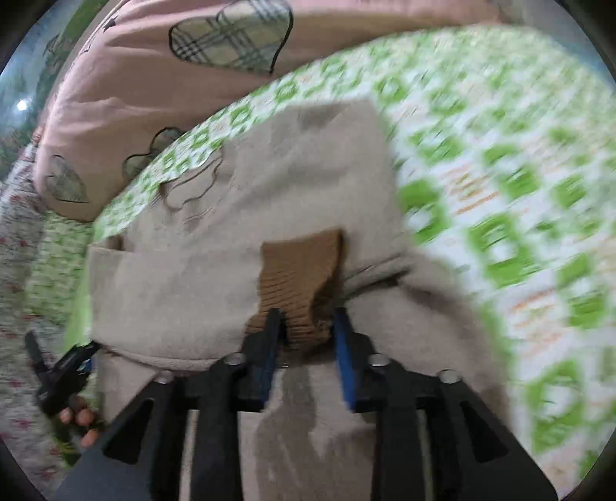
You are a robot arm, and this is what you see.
(1) Taking depth into account, what's the distance between the point at 433,337 and the beige garment located at 293,185? Reply in plain English.
Solution: Approximately 159 mm.
(2) depth from camera for the beige garment located at 293,185
Reply in plain English.
Solution: Roughly 199 mm from the viewpoint.
(3) Say which is more distant from the camera: the point at 152,382 or the point at 223,226. Reply in plain English.
Solution: The point at 223,226 is farther.
